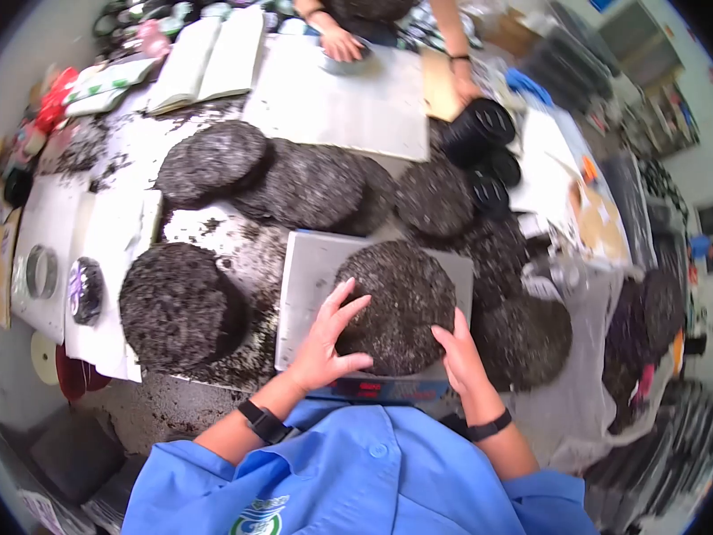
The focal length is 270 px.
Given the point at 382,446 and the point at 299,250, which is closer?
the point at 382,446

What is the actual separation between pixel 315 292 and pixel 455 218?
418mm

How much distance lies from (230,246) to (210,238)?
5.6 centimetres

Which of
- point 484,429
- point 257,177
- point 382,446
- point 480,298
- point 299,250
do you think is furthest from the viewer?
point 480,298

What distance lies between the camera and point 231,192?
55.7cm

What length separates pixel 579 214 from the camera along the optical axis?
0.607 metres

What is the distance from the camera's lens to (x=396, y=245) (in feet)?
1.410

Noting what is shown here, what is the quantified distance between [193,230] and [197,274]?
30.3 cm

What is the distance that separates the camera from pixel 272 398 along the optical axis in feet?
1.010

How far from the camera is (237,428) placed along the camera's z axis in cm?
27.2

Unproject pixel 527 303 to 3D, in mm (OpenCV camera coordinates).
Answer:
(371, 75, 505)

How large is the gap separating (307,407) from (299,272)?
0.827 ft

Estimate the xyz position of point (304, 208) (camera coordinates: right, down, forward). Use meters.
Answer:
(-0.110, -0.124, 0.562)

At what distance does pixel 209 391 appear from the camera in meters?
1.072

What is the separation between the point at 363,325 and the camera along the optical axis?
390 mm

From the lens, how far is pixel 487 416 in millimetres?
305

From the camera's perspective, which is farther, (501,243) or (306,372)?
(501,243)

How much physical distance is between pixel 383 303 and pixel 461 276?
0.178 meters

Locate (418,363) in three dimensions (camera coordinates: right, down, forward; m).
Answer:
(0.092, 0.142, 0.383)

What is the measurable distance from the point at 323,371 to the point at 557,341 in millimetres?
531

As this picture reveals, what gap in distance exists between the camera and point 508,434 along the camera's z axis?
0.278 metres

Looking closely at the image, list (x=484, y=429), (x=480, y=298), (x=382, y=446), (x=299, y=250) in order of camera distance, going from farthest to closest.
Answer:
1. (x=480, y=298)
2. (x=299, y=250)
3. (x=484, y=429)
4. (x=382, y=446)

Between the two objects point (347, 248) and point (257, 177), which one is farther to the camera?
point (257, 177)
